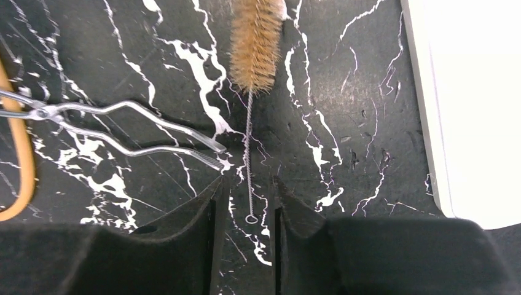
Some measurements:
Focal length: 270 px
From the fingertips, the distance to the bristle brush at (x=257, y=19) comes to 3.4 inches.
The distance separating the amber tubing at (x=11, y=106) from the fingertips is 6.5 inches.
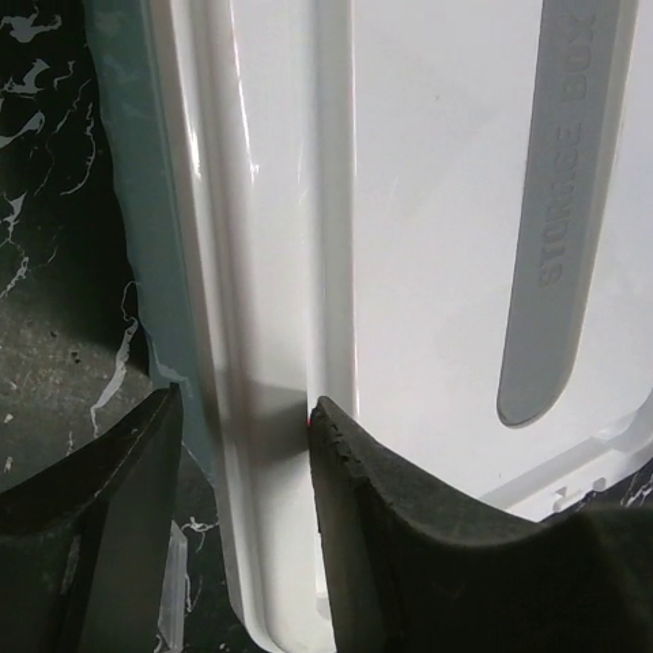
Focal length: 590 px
From the fingertips, the distance to the white lid at (x=423, y=237) comes to 2.4 inches.
